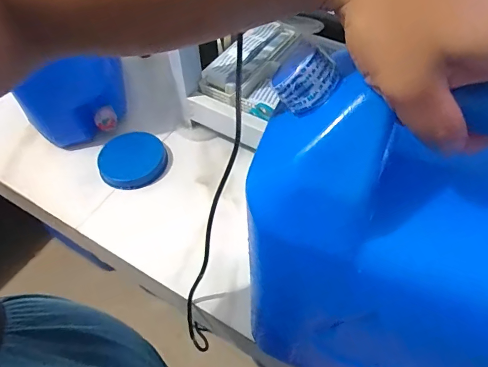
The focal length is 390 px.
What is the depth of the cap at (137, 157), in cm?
70.9
